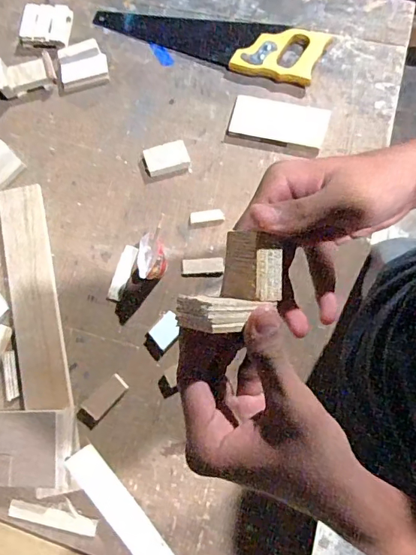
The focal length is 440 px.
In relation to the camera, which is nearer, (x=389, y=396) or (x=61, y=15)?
(x=389, y=396)

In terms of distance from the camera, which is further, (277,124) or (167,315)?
(277,124)

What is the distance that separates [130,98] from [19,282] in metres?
0.36

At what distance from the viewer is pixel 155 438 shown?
639mm

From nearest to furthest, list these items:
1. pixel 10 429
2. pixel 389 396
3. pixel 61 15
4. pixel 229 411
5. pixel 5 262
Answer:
pixel 229 411
pixel 389 396
pixel 10 429
pixel 5 262
pixel 61 15

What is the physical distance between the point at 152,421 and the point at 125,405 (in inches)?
1.83

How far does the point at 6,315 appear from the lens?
0.67m

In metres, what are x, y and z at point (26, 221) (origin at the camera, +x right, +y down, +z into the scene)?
(-0.296, -0.090, 0.693)

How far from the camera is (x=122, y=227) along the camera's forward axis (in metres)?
0.70

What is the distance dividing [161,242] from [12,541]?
48.4cm

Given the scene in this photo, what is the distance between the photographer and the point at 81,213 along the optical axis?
70.9 centimetres

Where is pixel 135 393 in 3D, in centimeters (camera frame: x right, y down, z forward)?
(-11.0, 17.5, 64.8)

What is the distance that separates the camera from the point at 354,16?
76.8 cm

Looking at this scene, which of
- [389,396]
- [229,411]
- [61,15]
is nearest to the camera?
[229,411]

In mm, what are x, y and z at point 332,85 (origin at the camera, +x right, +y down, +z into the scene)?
(202, -314, 741)

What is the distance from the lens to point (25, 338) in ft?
2.13

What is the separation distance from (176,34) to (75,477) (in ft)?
2.48

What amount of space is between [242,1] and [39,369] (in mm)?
715

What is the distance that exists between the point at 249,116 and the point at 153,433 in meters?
0.53

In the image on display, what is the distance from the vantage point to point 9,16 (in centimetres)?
79.7

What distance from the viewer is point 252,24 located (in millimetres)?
768

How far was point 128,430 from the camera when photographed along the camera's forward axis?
2.081 ft

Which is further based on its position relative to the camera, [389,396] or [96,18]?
[96,18]
